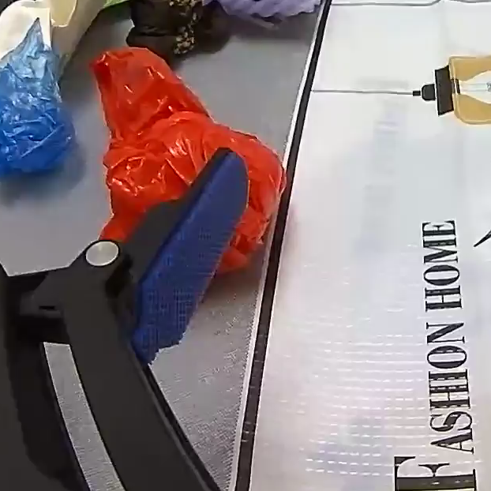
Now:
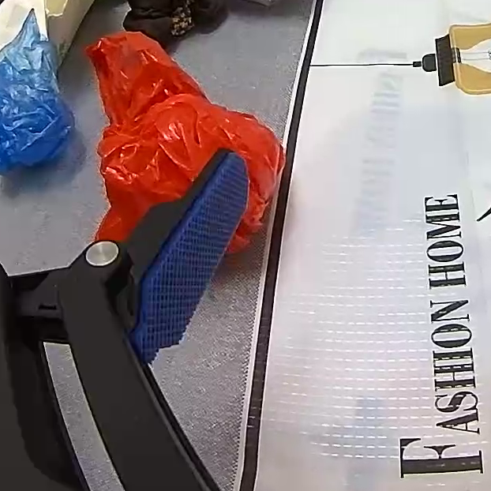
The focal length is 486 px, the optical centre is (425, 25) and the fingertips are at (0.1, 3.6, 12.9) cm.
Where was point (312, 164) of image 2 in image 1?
[312, 187]
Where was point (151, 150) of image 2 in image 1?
[157, 164]
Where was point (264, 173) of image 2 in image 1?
[268, 194]
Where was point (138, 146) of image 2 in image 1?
[144, 159]
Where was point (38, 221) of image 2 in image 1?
[37, 227]
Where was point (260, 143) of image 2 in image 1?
[265, 163]
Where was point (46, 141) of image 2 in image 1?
[47, 150]
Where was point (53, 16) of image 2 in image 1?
[58, 26]
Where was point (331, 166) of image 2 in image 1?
[330, 190]
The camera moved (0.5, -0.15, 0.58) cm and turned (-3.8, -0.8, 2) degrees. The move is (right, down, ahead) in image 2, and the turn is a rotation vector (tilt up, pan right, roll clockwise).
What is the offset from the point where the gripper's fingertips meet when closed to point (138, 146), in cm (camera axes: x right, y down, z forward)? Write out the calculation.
Match in image 1: (144, 159)
Lens distortion: too large to triangulate
Depth by eye: about 14.5 cm
Right of the camera: about -10.1 cm
Down from the camera: about 4.2 cm
Offset = (right, down, depth) - fingertips = (-10.1, 4.2, 14.5) - (0.1, 3.6, 12.9) = (-10.2, 0.6, 1.6) cm
Between the fingers? no
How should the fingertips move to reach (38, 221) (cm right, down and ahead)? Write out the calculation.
Match in image 1: (37, 227)
Lens distortion: too large to triangulate
Depth by eye: about 17.3 cm
Right of the camera: about -19.7 cm
Down from the camera: about 10.0 cm
Offset = (right, down, depth) - fingertips = (-19.7, 10.0, 17.3) - (0.1, 3.6, 12.9) = (-19.8, 6.4, 4.4) cm
Between the fingers? no
